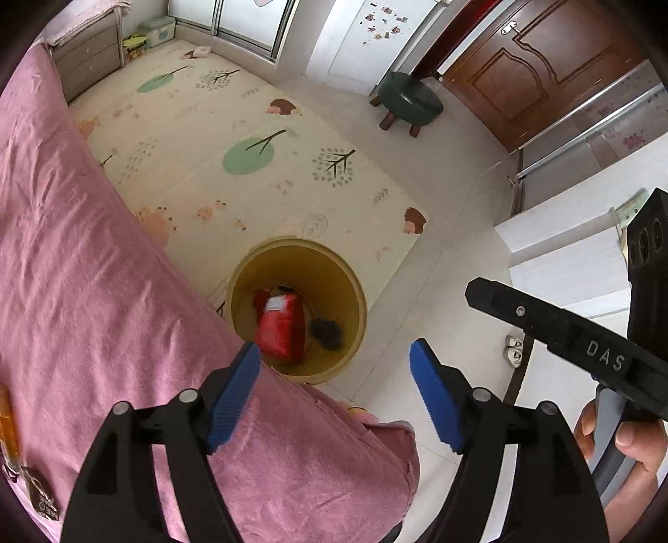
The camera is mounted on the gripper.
the surface at (424, 189) further than 400 mm from cam
Yes or no?
Answer: Yes.
What is the distance between the camera and the surface at (295, 183)? In mm, please.
Answer: 861 mm.
What depth does the camera see the surface at (295, 155) at? In mm, please.
Answer: 890 mm.
